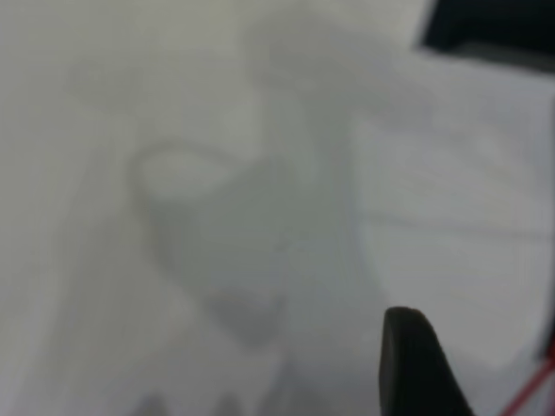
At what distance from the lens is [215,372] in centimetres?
25.4

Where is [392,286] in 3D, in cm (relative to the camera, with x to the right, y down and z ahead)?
(6.1, 4.2, 30.7)

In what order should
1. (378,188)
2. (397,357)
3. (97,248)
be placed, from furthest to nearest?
1. (378,188)
2. (97,248)
3. (397,357)

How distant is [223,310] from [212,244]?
3.2cm

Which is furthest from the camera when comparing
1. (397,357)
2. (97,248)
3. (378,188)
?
(378,188)

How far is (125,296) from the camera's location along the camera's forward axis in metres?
0.250

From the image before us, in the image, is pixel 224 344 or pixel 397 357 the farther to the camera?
pixel 224 344

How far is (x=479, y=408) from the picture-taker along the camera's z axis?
29.4cm

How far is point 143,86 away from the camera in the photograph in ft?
0.966

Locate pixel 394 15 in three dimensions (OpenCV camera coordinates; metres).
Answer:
(0.075, -0.123, 0.374)

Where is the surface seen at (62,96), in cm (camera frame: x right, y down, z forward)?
(-10.1, -5.2, 27.4)

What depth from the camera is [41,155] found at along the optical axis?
10.23 inches

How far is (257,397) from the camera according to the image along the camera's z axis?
25.8cm

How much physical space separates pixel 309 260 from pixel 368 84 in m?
0.123

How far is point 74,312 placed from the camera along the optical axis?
9.46 inches

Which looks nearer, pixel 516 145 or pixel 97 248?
pixel 97 248

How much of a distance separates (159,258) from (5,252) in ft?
0.206

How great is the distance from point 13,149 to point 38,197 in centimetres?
2.4

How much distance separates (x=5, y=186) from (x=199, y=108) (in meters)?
0.103

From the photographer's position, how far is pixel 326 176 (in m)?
0.318

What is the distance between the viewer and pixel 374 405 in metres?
0.274

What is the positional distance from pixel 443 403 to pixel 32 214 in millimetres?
211

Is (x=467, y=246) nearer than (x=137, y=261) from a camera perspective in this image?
No
